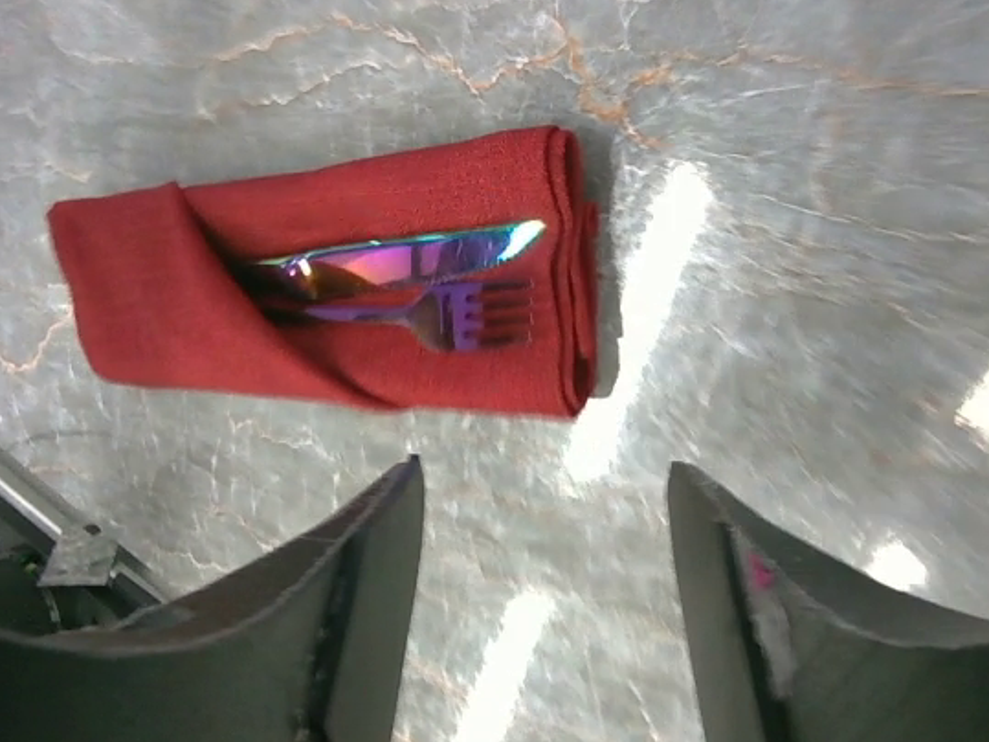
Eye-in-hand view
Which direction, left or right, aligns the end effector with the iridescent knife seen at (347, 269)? left
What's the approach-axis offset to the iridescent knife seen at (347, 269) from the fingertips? 5 inches
